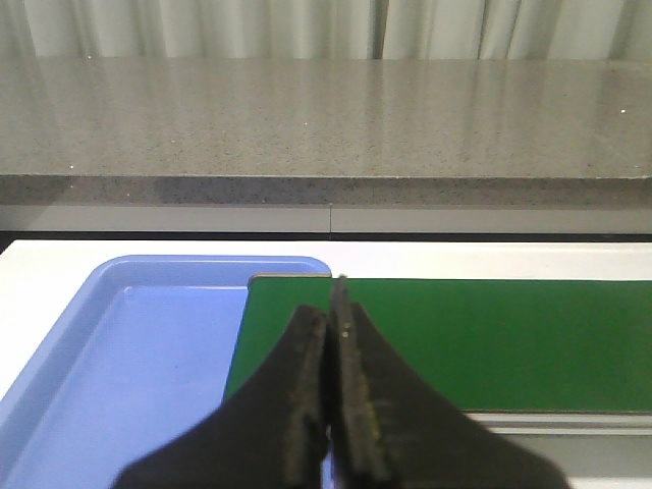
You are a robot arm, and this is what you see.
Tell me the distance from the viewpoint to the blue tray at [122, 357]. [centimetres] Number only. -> 47.1
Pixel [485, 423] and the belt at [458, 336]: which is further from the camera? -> belt at [458, 336]
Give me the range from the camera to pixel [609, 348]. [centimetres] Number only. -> 39.0
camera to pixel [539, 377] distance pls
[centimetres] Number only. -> 36.9
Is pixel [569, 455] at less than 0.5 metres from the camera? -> Yes.
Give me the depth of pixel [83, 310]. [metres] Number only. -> 0.489
